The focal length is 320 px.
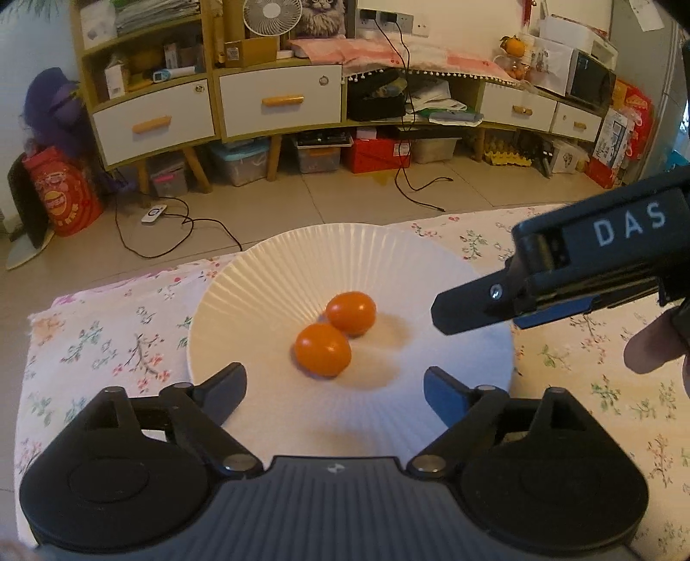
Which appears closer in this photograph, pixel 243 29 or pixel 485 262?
pixel 485 262

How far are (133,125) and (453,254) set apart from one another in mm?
926

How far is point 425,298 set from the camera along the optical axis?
23.9cm

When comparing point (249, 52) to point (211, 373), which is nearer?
point (211, 373)

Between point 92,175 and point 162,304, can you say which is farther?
point 92,175

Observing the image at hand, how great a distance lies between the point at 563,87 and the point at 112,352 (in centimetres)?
169.7

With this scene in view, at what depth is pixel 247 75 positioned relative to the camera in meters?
0.715

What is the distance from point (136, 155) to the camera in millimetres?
760

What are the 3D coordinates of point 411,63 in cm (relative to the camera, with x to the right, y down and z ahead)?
(24.2, -73.0, 79.9)

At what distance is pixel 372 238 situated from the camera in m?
0.266

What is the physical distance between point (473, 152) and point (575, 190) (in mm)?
563

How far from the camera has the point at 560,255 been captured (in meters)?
0.062

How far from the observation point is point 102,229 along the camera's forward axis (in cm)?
86.3

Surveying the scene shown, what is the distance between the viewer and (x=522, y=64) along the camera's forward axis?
999 millimetres

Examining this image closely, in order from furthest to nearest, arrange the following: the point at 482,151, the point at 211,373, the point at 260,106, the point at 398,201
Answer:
the point at 482,151 > the point at 398,201 > the point at 260,106 > the point at 211,373

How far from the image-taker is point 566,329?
239mm

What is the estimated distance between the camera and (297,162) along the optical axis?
3.527 feet

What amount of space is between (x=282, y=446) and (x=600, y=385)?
0.261m

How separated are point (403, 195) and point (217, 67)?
0.706 m

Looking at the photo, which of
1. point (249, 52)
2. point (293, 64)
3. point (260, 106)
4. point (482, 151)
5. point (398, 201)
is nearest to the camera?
point (249, 52)

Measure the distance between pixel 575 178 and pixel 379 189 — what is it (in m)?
1.191

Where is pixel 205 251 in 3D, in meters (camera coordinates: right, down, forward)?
(-0.334, -0.113, 0.781)

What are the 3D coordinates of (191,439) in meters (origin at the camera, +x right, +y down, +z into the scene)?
(-0.035, 0.035, 0.067)
